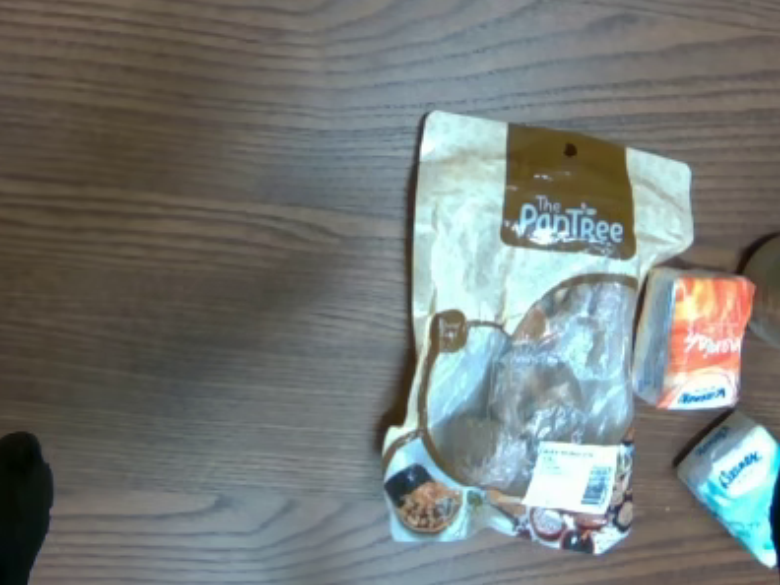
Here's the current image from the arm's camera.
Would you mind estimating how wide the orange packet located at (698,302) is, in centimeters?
5.5 cm
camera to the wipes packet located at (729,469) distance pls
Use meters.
0.356 m
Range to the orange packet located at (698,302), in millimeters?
334 mm
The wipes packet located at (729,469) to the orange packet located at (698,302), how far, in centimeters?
10.3 cm
